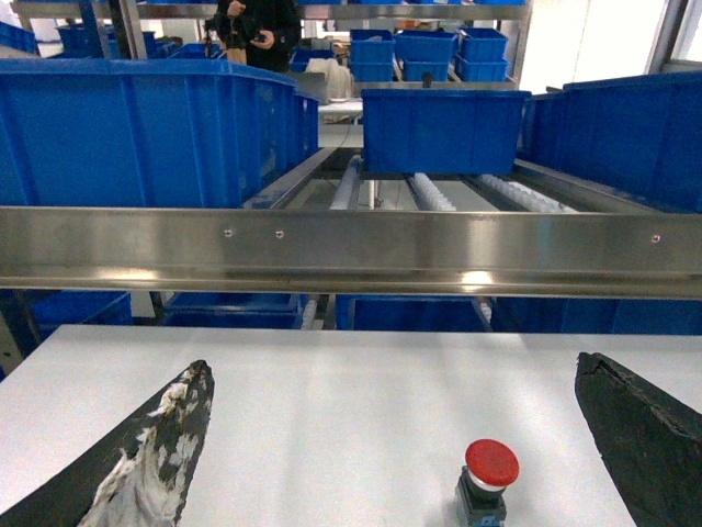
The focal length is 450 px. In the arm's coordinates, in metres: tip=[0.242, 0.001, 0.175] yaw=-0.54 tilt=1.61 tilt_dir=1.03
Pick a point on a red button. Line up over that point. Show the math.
Red button: pixel (488, 481)
Going straight down, the gripper lands: below the image
Gap right in the image: about 0.082 m
Gap up in the image: about 0.124 m
Image right, in the arm's axes = (cos(yaw), sin(yaw)) = (cos(-0.54), sin(-0.54)) = (0.858, -0.514)
Image up, in the arm's axes = (-sin(yaw), cos(yaw)) = (0.514, 0.858)
Move = gap right * image right + gap up * image up = 0.082 * (0.858, -0.514) + 0.124 * (0.514, 0.858) = (0.134, 0.064) m
New position = tip + move = (0.242, 0.001) + (0.134, 0.064) = (0.376, 0.065) m
Length of the move = sqrt(0.134^2 + 0.064^2) = 0.148 m
Lined up before the move (within 0.02 m)? 0.148 >= 0.02, so no
